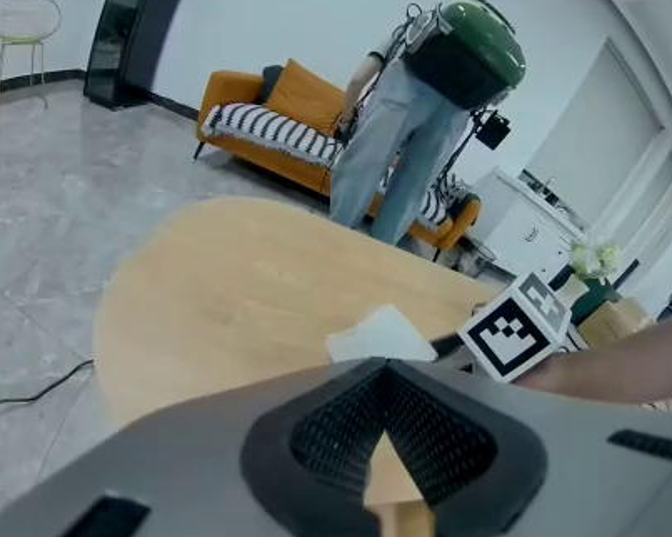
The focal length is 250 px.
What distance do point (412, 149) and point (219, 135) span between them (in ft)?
3.371

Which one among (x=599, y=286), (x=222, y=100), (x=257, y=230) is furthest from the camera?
(x=599, y=286)

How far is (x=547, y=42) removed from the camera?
3.475 feet

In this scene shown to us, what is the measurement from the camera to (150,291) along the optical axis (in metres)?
0.278

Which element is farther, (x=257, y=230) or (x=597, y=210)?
(x=597, y=210)

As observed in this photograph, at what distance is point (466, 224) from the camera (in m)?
1.403

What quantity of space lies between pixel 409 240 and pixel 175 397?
171.2 centimetres

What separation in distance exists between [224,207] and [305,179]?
95.5cm

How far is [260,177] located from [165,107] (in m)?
1.211

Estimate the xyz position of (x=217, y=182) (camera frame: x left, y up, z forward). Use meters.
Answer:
(0.664, 0.456, 1.312)

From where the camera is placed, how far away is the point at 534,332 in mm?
159

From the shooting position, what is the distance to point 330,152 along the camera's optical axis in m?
1.288

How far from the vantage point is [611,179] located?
1.702 meters

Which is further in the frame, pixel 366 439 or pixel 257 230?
pixel 257 230

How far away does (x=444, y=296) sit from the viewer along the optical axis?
1.763 ft

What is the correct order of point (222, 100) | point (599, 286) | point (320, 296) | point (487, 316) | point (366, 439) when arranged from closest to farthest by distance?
point (366, 439) → point (487, 316) → point (320, 296) → point (222, 100) → point (599, 286)

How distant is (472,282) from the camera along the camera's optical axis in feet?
2.148

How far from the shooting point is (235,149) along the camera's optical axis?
4.116ft

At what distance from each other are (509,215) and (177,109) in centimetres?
274.6

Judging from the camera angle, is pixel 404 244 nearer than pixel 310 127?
No

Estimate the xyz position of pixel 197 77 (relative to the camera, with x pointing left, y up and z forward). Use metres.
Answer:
(1.137, 1.420, 1.557)

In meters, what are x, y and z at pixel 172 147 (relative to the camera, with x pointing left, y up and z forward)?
(1.036, 0.708, 1.359)

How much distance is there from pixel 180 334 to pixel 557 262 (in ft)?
8.570
